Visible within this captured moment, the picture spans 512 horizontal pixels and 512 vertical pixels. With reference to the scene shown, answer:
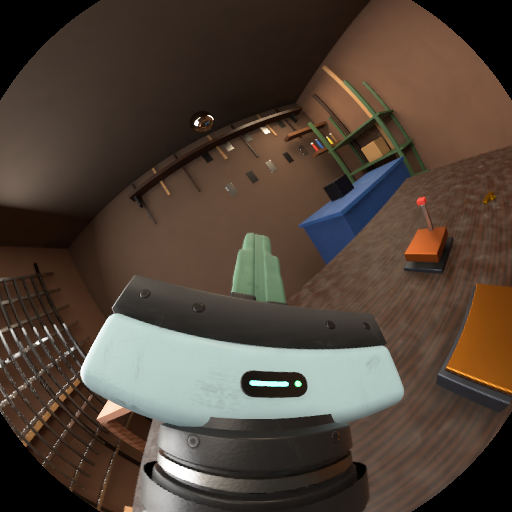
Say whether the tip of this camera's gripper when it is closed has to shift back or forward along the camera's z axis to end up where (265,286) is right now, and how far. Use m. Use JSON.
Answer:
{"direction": "back", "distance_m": 0.058}

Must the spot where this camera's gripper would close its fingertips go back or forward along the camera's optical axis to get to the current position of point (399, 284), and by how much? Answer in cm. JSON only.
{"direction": "forward", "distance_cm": 19.2}

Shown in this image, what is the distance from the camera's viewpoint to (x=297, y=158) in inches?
95.89

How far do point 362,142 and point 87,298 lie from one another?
4.63 meters

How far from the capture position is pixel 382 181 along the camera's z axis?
3.775ft

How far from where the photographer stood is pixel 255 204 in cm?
229.9

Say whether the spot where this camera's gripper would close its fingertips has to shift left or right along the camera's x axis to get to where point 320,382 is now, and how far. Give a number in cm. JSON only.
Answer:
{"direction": "right", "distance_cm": 1.9}

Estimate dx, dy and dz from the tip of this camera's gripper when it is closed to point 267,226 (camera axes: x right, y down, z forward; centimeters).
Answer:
(15.1, -37.6, 218.3)

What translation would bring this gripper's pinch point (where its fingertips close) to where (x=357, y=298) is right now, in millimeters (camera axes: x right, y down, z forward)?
(275, 125, 274)

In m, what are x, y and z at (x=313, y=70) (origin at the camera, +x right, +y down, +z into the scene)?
(0.862, -2.780, 1.572)

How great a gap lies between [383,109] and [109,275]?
427.7cm

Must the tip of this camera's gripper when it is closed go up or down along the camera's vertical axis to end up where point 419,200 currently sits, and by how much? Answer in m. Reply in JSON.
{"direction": "up", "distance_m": 0.128}

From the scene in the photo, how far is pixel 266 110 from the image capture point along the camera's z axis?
2.31 m

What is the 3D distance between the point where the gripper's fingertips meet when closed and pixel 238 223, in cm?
215.0

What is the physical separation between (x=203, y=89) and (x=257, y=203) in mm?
1579

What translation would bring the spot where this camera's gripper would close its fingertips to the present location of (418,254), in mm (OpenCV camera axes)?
(385, 6, 153)

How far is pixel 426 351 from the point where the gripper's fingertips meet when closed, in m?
0.32

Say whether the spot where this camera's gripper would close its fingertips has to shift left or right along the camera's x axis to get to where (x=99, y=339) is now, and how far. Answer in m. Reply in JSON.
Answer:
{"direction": "left", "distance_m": 0.045}

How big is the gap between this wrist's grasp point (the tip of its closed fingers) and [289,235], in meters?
2.31

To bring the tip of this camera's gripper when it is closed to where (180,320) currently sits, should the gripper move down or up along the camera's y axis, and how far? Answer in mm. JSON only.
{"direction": "down", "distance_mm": 30}
